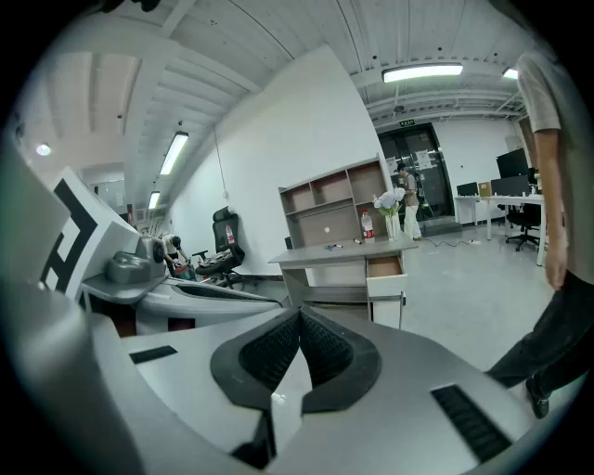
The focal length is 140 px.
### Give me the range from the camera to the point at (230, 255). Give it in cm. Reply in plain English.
The camera is 153.3 cm from the point at (230, 255).

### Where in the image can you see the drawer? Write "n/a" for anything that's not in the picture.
(384, 270)

